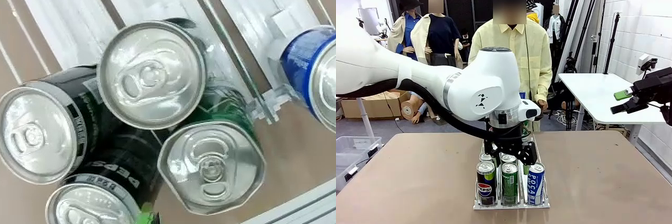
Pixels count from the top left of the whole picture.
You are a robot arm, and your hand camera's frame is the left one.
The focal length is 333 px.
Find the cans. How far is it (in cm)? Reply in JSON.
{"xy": [151, 74], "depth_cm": 15.1}
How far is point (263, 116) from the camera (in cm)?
29.0
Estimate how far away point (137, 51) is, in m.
0.150
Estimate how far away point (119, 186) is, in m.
0.171
